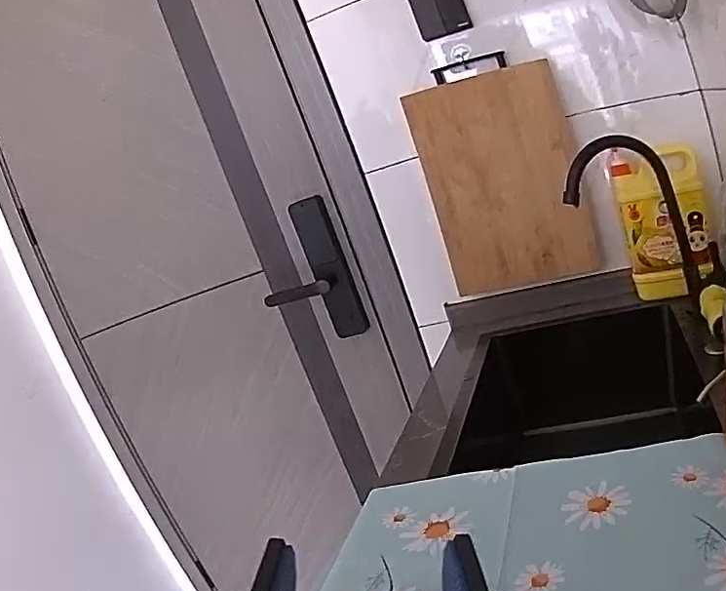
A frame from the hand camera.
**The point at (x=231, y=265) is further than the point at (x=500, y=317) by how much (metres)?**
~0.21m

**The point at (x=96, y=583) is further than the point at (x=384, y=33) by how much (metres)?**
~0.40m

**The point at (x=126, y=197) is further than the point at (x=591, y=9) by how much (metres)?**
~0.41m

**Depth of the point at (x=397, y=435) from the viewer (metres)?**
~1.24m

